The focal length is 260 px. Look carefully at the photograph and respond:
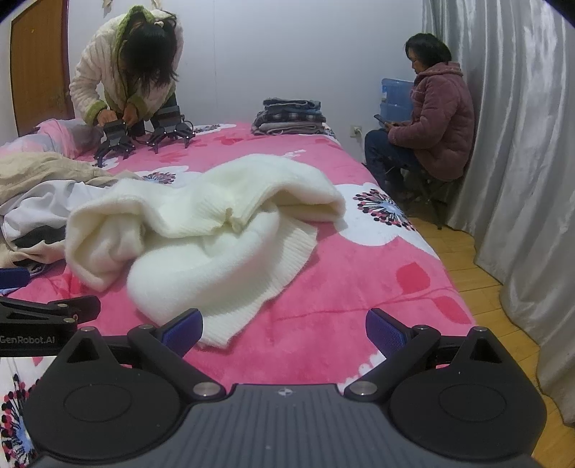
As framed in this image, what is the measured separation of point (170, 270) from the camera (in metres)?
0.25

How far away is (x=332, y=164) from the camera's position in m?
0.59

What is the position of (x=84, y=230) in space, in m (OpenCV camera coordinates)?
(-0.231, -0.018, 0.243)

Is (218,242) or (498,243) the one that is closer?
(218,242)

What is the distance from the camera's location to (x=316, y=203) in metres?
0.33

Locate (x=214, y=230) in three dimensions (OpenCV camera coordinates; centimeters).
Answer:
(-7.8, -1.6, 28.4)

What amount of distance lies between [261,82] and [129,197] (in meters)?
1.63

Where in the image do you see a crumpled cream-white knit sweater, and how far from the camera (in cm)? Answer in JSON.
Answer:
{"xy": [215, 244], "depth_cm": 28.0}

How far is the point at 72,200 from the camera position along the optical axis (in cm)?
29.3

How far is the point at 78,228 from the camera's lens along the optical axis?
23.6cm

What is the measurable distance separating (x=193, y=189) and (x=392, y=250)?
268 mm

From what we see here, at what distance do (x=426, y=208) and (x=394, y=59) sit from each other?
3.454 feet

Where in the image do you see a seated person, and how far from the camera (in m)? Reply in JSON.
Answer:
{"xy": [430, 121], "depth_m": 0.882}

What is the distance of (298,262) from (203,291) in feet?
0.35

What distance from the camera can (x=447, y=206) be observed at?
1311 mm

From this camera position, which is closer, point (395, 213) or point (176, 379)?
point (176, 379)

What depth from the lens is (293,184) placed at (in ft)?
0.97

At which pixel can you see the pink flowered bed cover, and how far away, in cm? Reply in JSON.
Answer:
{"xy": [359, 287], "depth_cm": 27.6}

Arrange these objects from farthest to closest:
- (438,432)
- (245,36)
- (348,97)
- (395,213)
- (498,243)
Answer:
(348,97) → (245,36) → (498,243) → (395,213) → (438,432)

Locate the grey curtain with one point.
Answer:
[521, 144]

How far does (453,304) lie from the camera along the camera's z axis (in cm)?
25.3
